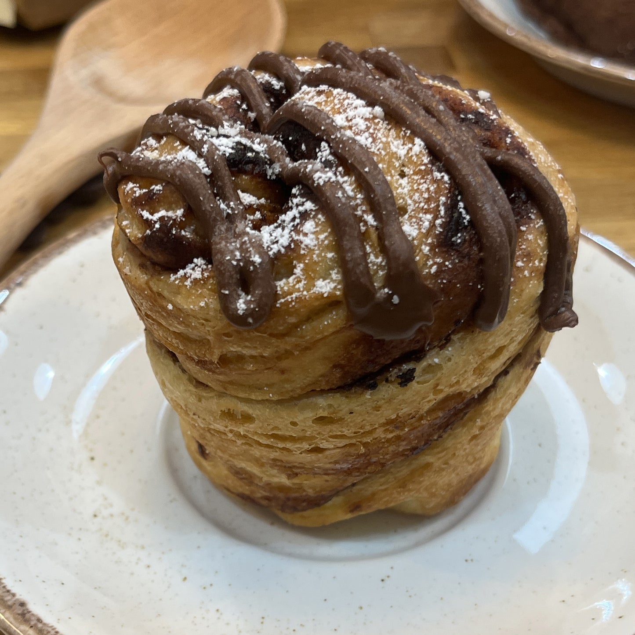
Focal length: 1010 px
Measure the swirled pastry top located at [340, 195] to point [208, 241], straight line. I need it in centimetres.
2.2 cm
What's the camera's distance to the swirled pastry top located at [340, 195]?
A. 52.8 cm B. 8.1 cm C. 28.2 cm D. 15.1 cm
D
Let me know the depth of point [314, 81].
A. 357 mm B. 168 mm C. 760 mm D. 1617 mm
B
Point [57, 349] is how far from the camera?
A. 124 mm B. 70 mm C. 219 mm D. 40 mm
C
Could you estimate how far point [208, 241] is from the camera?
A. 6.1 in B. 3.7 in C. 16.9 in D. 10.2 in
A
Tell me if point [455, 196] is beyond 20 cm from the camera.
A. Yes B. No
B
